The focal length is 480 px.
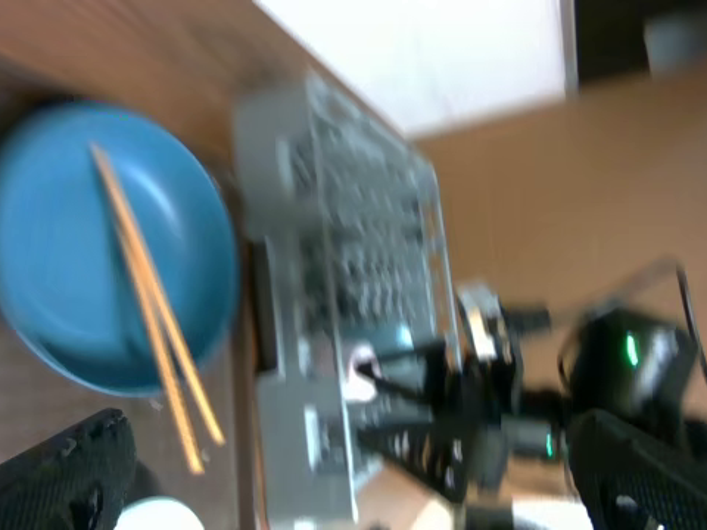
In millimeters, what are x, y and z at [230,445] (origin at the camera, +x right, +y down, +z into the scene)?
(-119, 174, 458)

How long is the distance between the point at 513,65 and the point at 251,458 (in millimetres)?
778

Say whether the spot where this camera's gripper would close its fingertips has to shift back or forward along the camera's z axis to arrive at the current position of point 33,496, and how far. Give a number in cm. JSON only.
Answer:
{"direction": "back", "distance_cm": 2.9}

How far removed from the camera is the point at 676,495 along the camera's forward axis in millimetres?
67

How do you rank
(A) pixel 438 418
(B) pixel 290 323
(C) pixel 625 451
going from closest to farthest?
1. (C) pixel 625 451
2. (A) pixel 438 418
3. (B) pixel 290 323

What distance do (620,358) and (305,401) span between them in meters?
0.29

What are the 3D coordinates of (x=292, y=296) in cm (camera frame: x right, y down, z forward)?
(-6.4, 3.3, 49.8)

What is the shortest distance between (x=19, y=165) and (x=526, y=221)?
89.9cm

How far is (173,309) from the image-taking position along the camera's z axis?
404 millimetres

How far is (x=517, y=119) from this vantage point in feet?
3.33

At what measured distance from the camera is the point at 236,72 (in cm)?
56.4

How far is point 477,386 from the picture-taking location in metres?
0.33

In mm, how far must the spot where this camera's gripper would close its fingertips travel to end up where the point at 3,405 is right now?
291

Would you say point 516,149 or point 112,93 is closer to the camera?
point 112,93

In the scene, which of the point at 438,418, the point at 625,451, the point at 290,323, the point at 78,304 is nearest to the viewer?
the point at 625,451

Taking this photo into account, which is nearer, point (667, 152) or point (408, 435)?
point (408, 435)

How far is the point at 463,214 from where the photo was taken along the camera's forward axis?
1.05 metres

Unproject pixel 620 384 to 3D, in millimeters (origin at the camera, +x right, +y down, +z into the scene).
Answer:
(180, 81, 321)

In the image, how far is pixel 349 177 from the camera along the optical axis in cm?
60.2

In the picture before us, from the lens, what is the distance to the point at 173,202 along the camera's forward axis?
0.41 m

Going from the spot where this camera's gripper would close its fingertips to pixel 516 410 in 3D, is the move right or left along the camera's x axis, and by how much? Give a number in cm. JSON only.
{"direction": "right", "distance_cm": 11.5}

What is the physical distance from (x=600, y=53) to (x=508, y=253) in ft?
1.33

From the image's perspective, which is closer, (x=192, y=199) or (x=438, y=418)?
(x=438, y=418)

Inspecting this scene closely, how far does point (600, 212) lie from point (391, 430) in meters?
0.80

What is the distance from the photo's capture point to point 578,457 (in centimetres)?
9.5

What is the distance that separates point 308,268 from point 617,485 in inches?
16.82

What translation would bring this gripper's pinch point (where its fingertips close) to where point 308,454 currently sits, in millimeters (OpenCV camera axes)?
(-44, 157, 387)
